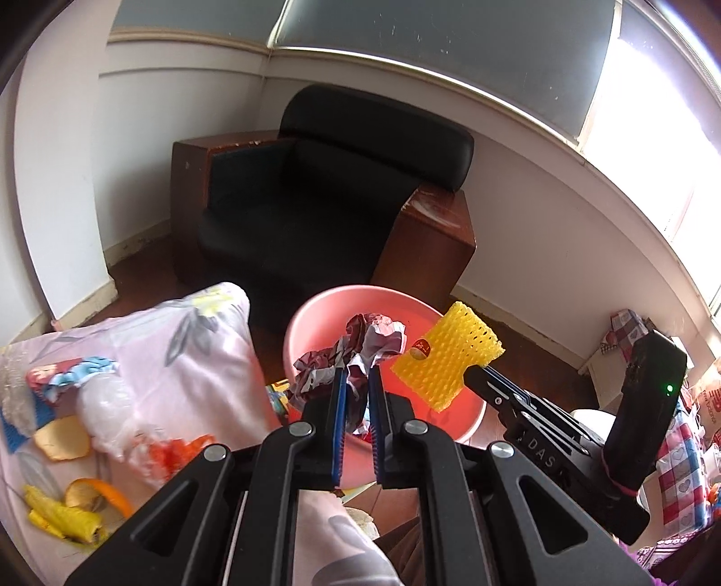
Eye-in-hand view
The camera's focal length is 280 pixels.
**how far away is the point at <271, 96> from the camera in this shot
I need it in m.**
1.141 m or so.

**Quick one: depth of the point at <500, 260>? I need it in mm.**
Looks like 1224 mm.

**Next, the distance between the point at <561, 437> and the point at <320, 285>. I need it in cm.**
Around 60.7 cm.

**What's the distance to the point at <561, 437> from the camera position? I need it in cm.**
Maybe 11.6 cm.

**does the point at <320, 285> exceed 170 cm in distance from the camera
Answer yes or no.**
No

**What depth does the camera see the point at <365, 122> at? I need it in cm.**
It's roughly 92.0 cm from the lens.

